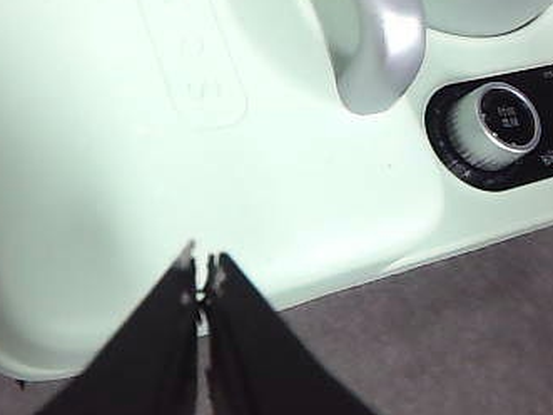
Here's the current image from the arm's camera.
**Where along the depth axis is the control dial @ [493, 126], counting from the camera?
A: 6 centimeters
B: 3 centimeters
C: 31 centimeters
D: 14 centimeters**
C

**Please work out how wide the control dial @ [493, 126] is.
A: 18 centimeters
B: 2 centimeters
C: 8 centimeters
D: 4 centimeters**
D

